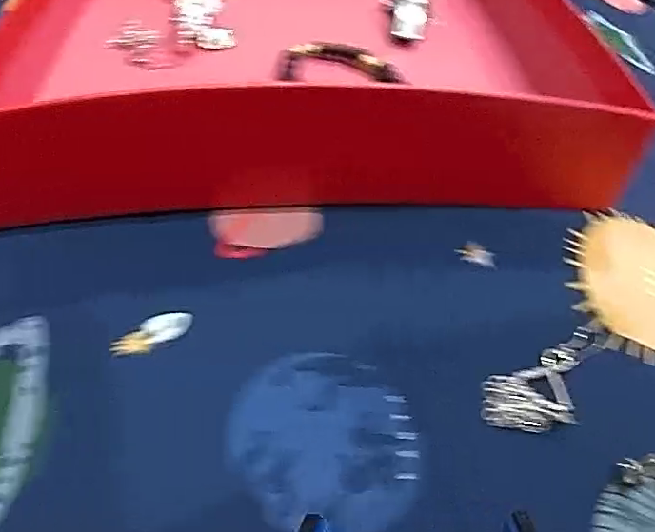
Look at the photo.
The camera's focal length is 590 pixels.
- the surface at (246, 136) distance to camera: 17.2 cm
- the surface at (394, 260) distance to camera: 18.9 cm
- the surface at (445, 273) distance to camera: 18.7 cm
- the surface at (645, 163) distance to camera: 24.4 cm
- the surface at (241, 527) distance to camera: 13.2 cm
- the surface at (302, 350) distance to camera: 16.6 cm
